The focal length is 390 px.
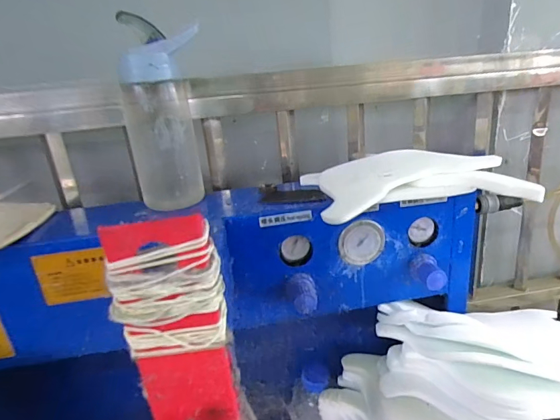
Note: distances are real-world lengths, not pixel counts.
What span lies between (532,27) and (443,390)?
535 mm

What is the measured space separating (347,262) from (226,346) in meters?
0.238

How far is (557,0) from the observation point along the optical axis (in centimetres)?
55.5

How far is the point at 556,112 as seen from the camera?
0.612m

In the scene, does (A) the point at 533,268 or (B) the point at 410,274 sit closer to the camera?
(B) the point at 410,274

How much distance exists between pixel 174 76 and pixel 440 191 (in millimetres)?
333

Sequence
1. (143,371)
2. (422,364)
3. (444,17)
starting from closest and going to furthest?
(143,371), (422,364), (444,17)

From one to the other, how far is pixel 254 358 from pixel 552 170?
612mm

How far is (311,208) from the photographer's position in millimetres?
452

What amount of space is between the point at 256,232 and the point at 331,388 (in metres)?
0.261

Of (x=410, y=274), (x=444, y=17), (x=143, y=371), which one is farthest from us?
(x=444, y=17)

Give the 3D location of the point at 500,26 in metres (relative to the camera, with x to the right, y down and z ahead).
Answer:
(0.368, -0.306, 0.627)

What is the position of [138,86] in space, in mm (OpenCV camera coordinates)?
(-154, -135, 434)

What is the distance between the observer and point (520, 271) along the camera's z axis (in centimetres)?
67.6

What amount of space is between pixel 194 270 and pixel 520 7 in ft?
2.007

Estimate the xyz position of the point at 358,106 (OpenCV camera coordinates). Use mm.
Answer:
(112, -147, 544)

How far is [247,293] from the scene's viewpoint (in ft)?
1.545

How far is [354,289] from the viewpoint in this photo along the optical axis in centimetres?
48.9

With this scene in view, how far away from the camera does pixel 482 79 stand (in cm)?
53.7

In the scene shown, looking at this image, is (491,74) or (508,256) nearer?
(491,74)

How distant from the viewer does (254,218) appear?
17.50 inches

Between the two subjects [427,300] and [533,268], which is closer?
[427,300]

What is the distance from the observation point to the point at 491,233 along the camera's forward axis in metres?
0.681
